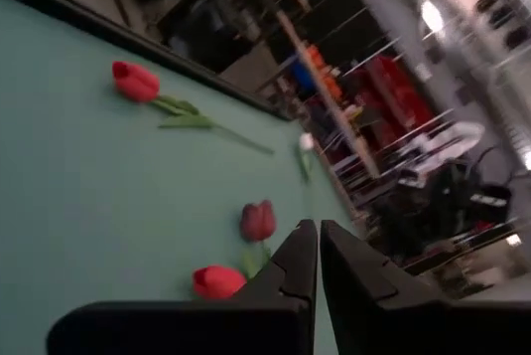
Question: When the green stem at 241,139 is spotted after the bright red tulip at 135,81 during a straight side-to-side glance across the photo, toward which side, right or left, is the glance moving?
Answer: Right

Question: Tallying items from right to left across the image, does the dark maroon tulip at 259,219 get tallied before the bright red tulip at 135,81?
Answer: Yes

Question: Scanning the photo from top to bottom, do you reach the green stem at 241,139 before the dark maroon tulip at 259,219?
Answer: Yes

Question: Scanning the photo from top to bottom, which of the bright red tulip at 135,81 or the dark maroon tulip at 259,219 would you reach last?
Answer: The dark maroon tulip

